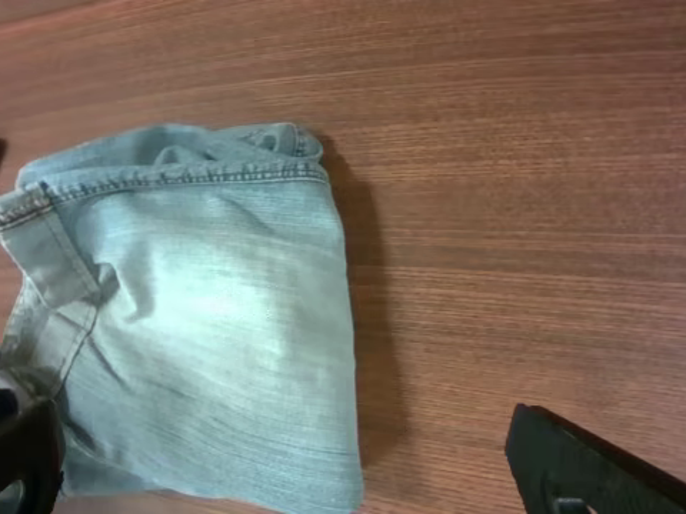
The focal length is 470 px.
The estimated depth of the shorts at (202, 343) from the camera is 282mm.
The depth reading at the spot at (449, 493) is 268mm.
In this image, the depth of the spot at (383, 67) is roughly 312mm.
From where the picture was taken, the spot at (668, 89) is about 270mm away.
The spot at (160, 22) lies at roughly 364mm from the camera.
